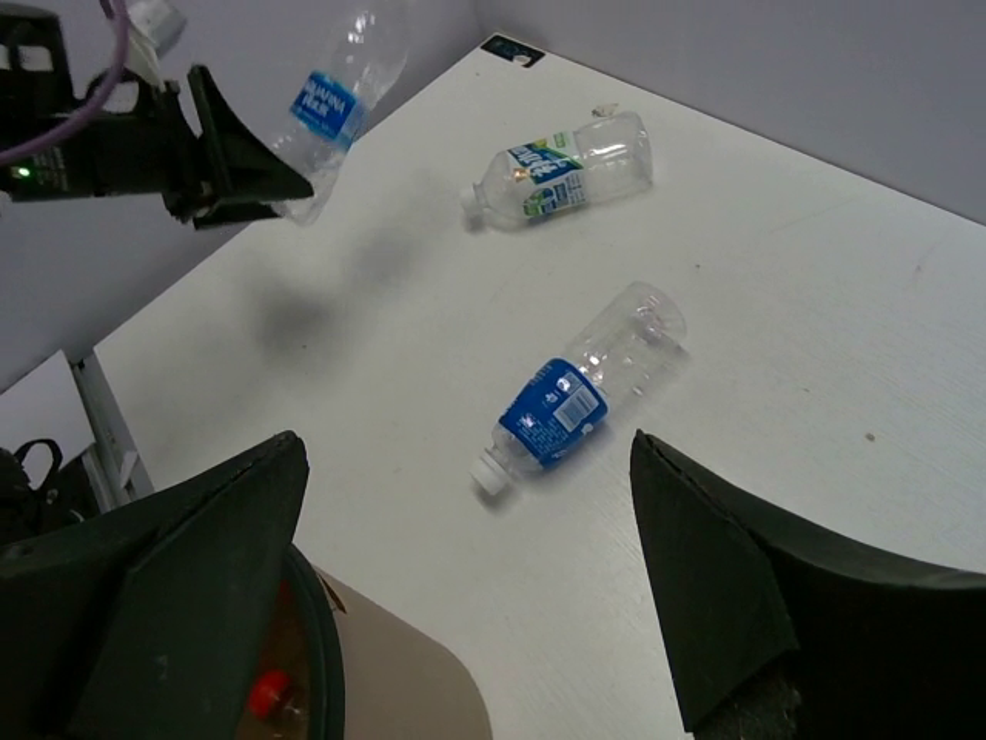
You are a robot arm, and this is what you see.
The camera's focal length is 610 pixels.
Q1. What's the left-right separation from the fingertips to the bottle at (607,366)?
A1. 4.1 inches right.

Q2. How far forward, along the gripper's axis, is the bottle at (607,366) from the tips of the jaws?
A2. About 10.3 inches.

